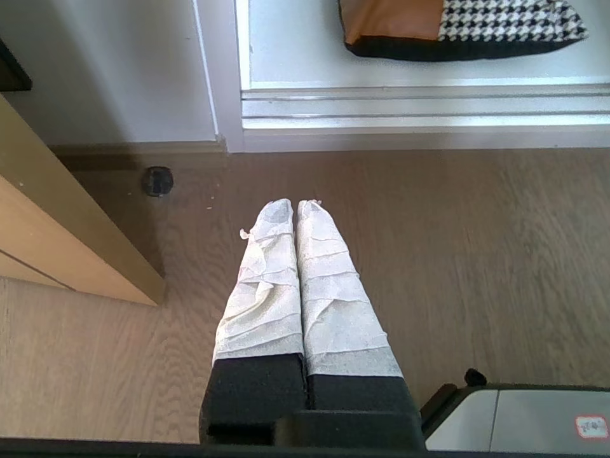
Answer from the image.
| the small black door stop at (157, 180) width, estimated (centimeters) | 6.4 |
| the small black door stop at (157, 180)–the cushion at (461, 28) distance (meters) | 0.617 |
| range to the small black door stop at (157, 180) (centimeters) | 80.8 |
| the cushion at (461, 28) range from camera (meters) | 0.722 |
